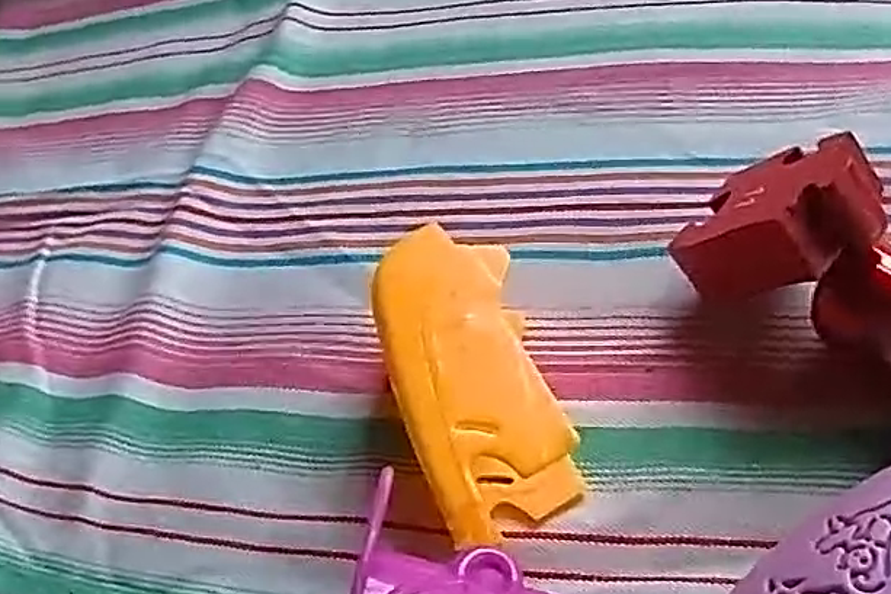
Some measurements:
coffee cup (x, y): Not visible.
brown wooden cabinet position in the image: Brown wooden cabinet not visible.
